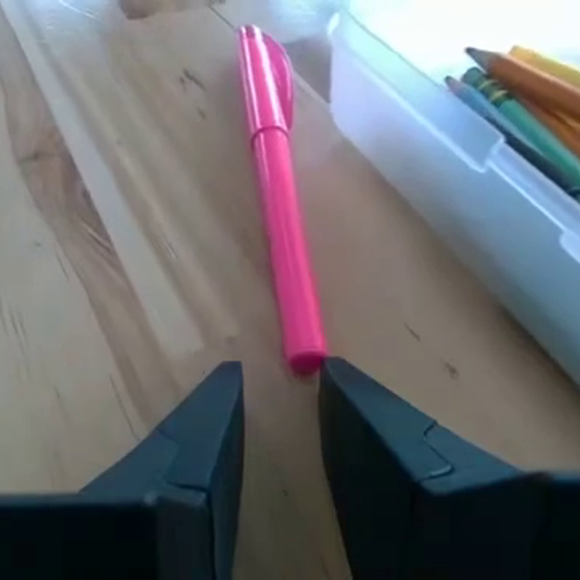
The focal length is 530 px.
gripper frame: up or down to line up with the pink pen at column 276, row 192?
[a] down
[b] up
[b]
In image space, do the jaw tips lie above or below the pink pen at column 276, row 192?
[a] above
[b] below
[b]
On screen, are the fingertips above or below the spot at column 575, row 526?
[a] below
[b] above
[b]
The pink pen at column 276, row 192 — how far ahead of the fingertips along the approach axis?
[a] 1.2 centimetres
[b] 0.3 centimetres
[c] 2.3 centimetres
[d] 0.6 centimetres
[c]
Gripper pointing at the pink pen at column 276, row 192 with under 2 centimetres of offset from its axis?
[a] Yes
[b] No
[b]
